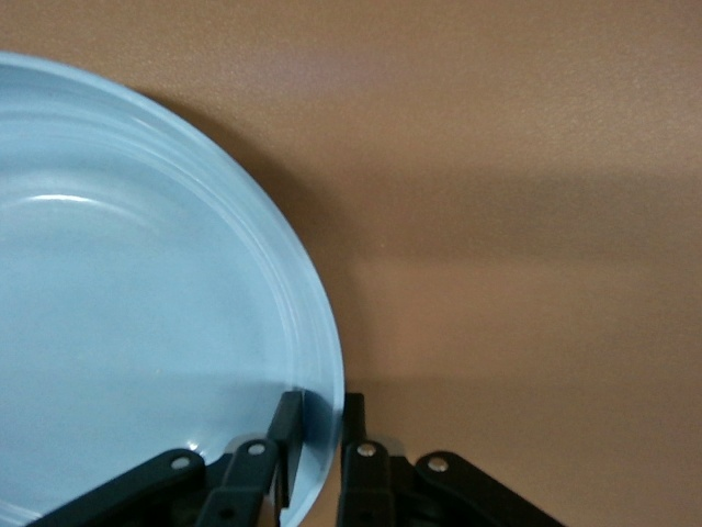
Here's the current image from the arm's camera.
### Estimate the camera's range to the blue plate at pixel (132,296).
About 141 mm from the camera.

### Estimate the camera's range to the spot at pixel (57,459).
About 151 mm from the camera.

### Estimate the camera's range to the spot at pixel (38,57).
About 133 mm from the camera.

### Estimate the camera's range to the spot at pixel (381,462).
About 112 mm from the camera.

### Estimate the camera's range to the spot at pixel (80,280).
About 139 mm from the camera.

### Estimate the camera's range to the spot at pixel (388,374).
About 158 mm from the camera.

